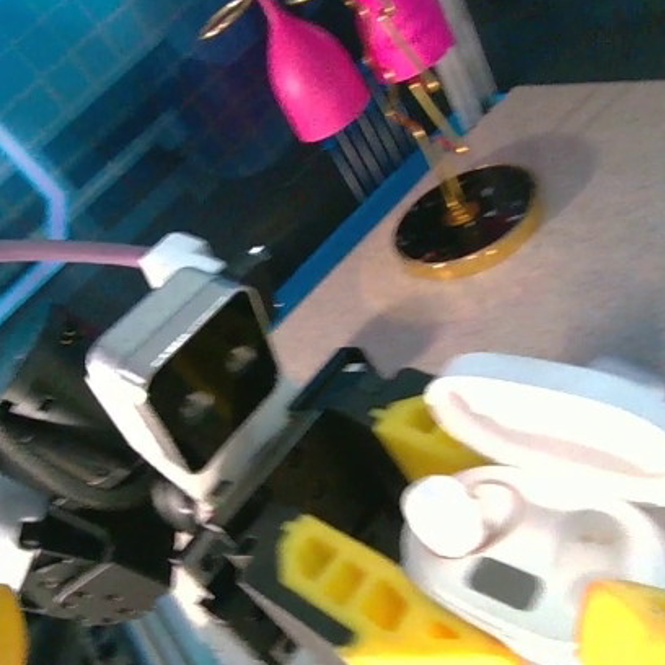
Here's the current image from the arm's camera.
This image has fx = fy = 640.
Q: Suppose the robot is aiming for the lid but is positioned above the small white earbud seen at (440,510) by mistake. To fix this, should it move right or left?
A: right
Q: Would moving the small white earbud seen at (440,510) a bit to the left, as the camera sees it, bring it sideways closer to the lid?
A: no
